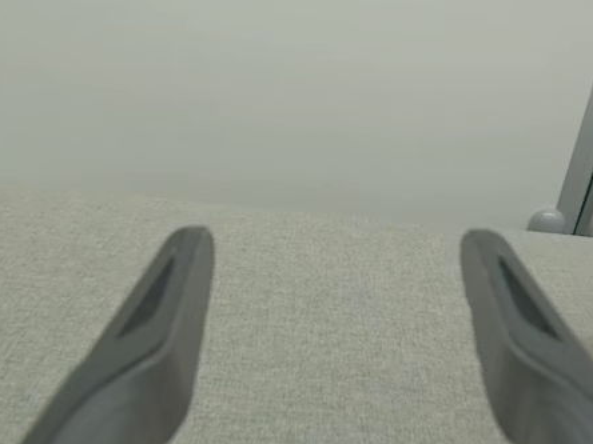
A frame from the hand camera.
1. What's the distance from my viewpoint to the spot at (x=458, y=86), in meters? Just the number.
0.671
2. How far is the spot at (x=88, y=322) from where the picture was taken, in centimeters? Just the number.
31.6
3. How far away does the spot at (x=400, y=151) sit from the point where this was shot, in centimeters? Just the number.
71.5
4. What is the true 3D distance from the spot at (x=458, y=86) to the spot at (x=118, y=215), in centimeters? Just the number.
39.8
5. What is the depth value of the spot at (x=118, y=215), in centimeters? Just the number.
42.7
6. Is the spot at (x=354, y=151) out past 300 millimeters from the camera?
Yes
